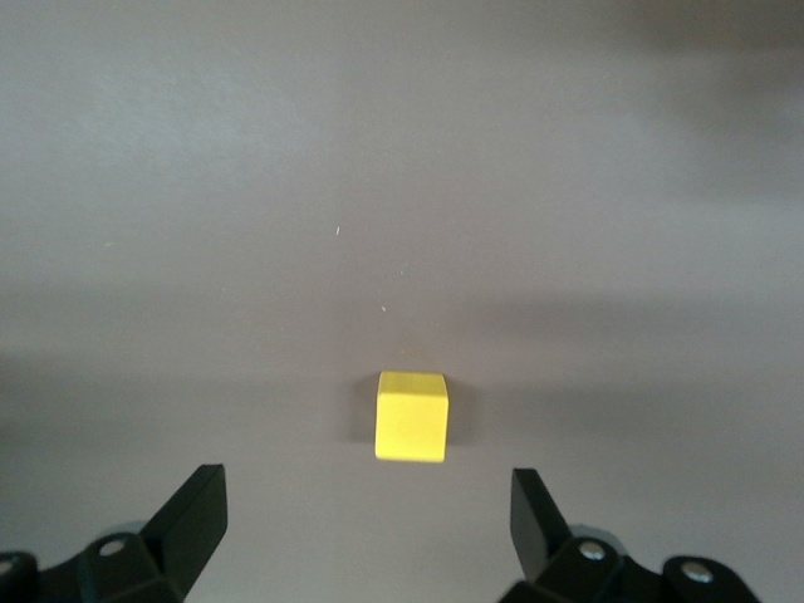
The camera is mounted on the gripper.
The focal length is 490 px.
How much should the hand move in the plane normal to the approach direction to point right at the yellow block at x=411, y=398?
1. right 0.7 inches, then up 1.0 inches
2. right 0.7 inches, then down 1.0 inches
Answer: 2. right 0.7 inches, then down 1.0 inches
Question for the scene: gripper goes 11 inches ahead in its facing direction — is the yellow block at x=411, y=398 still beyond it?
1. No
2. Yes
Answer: 1. No
